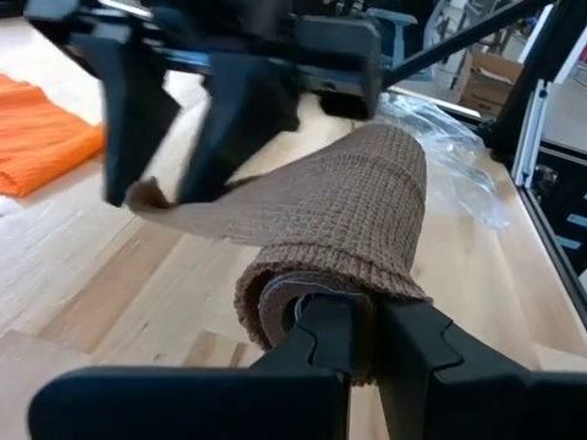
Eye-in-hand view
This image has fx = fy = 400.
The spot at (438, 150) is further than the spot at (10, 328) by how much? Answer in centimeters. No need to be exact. 29 cm.
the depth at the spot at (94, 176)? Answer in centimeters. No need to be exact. 33 cm.
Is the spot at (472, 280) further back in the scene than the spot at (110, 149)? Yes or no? Yes.
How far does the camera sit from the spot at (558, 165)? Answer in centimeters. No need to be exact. 57 cm.
